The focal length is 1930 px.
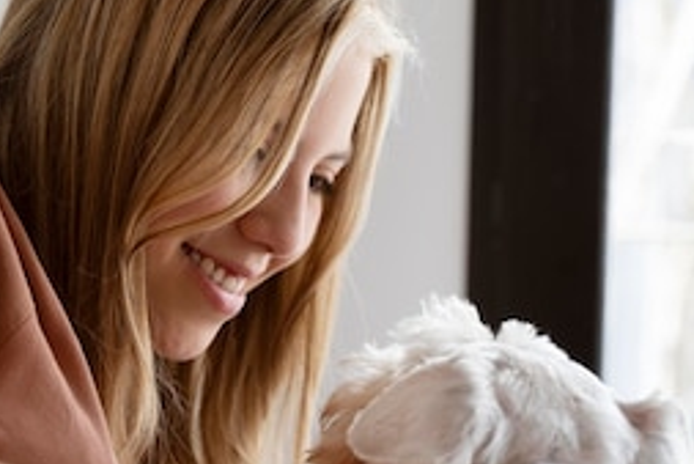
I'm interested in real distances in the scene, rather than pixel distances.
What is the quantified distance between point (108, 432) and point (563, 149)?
1.94 meters

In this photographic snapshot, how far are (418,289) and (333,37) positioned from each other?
5.87ft

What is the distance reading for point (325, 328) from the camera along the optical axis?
1878 millimetres

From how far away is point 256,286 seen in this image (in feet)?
6.11

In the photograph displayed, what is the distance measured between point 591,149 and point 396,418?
212cm

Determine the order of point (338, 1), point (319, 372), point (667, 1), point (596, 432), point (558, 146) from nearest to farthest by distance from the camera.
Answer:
1. point (596, 432)
2. point (338, 1)
3. point (319, 372)
4. point (558, 146)
5. point (667, 1)

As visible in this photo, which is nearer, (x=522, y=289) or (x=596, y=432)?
(x=596, y=432)

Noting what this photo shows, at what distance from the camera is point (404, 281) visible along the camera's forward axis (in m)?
3.34

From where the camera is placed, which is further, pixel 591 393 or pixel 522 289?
pixel 522 289

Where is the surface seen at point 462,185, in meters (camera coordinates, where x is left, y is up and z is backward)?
(-0.20, 0.08, -3.33)

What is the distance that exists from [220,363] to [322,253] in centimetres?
16

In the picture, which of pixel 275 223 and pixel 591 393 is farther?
pixel 275 223

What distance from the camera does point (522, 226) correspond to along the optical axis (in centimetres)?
334

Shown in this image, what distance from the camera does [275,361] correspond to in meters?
1.87

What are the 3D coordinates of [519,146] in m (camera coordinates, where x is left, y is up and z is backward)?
(-0.29, 0.14, -3.33)

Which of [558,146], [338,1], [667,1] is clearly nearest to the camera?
[338,1]

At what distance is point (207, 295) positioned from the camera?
1681mm

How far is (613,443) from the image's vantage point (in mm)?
1274

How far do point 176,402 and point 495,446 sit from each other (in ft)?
2.17

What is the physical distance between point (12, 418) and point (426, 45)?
217 centimetres

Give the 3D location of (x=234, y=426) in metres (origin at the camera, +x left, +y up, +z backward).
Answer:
(0.11, -0.19, -1.86)

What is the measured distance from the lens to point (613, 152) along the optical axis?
11.0 ft

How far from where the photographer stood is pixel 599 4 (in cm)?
332
